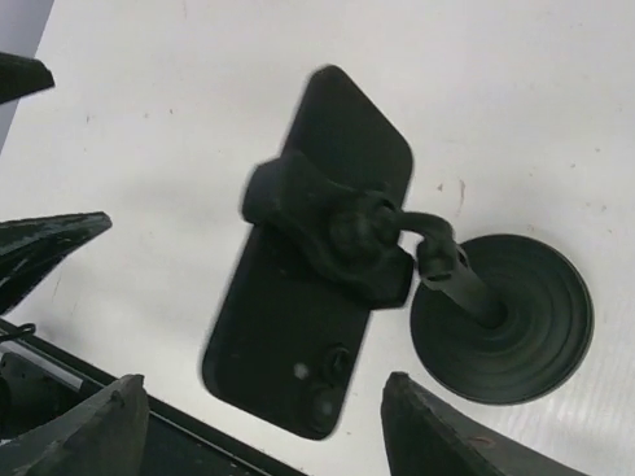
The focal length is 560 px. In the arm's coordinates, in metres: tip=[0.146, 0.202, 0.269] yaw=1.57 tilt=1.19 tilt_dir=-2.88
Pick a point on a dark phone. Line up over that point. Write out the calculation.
Dark phone: at (287, 337)
Spot straight below the gripper: (467, 407)
Gap right in the image ≈ -0.021 m
Gap up in the image ≈ 0.019 m
Image right, in the arm's axes = (cos(yaw), sin(yaw)) = (cos(1.57), sin(1.57)) = (0.001, 1.000)
Image up, in the arm's axes = (-sin(yaw), cos(yaw)) = (-1.000, 0.001)
Move = gap right * image right + gap up * image up = -0.021 * (0.001, 1.000) + 0.019 * (-1.000, 0.001) = (-0.019, -0.021) m
Target = tip + move = (0.146, 0.202) + (-0.019, -0.021) = (0.127, 0.181) m
Distance to move = sqrt((-0.019)^2 + (-0.021)^2) = 0.028 m
Lined up before the move (within 0.02 m)? 0.028 >= 0.02, so no
